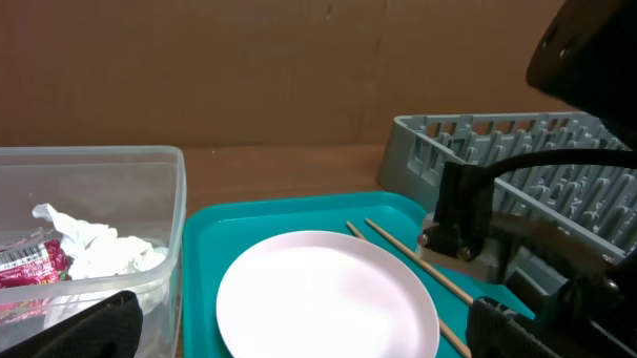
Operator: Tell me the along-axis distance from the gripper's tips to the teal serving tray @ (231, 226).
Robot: 27.0 cm.
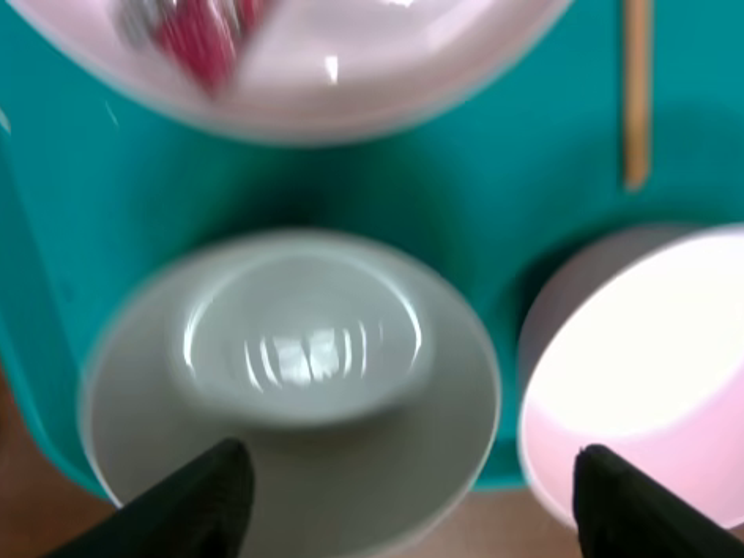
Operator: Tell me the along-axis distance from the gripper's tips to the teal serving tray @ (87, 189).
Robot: 9.6 cm.
